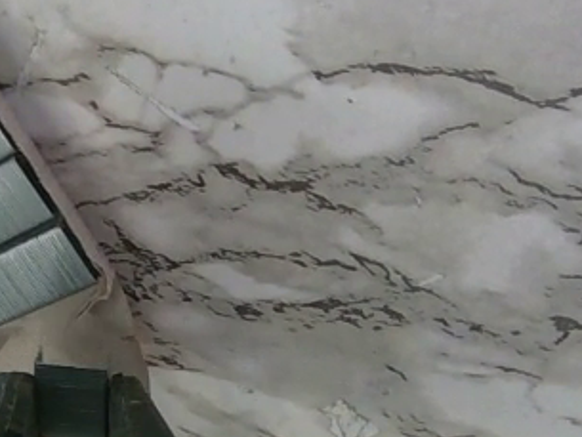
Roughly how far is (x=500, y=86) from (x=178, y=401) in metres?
0.083

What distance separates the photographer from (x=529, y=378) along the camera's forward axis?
0.161 meters

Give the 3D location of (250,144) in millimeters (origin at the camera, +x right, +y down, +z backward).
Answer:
(-7, -12, -140)

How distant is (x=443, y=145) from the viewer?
141 mm

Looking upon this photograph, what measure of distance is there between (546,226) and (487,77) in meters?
0.028

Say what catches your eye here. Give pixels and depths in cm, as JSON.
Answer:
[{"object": "open tray", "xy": [39, 331], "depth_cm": 15.0}]

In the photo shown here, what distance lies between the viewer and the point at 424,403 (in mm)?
164

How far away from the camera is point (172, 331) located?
15.8 cm

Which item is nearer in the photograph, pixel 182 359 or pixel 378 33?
pixel 378 33

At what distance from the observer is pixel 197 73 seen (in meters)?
0.135

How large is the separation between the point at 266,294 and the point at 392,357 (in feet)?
0.087

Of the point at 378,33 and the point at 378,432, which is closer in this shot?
the point at 378,33

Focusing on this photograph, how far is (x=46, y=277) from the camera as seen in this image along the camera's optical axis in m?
0.145

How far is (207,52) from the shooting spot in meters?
0.133

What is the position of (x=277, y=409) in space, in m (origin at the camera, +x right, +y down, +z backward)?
(-0.003, 0.038, -0.165)

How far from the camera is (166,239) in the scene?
0.487 ft

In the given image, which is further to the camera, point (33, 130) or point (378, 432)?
point (378, 432)

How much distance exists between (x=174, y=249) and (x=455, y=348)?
2.12 inches
